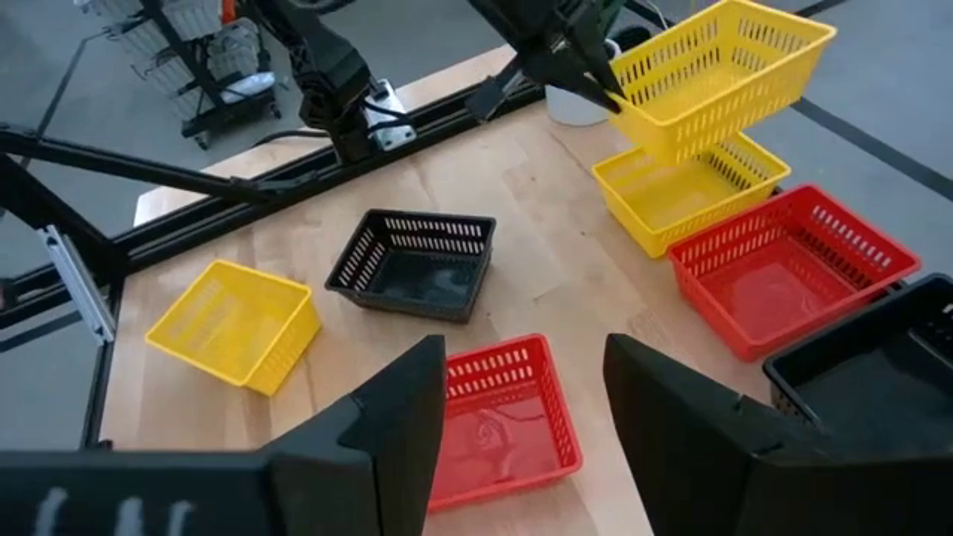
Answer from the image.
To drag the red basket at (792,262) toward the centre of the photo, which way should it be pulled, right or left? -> left
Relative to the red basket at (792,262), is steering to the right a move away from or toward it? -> toward
